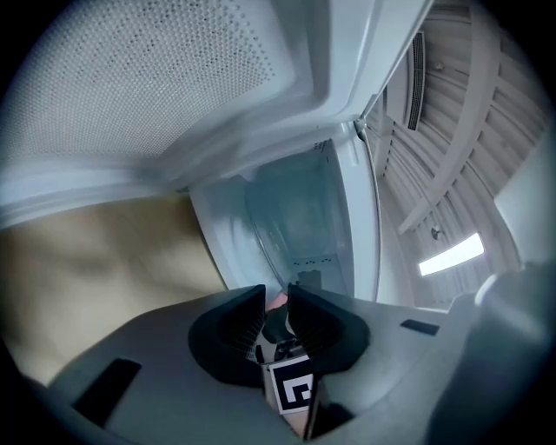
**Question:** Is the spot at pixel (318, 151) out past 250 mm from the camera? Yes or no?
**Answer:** no

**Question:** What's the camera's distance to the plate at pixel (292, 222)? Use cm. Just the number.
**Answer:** 43

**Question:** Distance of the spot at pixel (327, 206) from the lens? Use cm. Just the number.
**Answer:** 38

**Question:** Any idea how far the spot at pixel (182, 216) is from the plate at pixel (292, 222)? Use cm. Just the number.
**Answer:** 32

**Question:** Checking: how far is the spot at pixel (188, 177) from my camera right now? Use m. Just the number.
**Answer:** 0.13

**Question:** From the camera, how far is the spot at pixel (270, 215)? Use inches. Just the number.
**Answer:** 16

